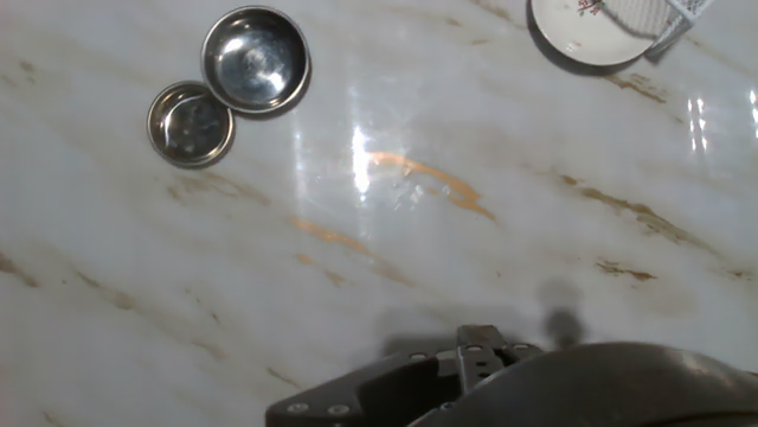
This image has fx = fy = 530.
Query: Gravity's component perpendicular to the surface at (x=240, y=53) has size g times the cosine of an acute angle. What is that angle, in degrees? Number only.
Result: 2
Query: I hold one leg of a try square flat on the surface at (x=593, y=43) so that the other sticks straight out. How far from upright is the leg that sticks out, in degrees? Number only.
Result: 3
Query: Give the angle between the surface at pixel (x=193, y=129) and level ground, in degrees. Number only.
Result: 2
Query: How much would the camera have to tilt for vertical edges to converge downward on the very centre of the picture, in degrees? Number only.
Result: 3
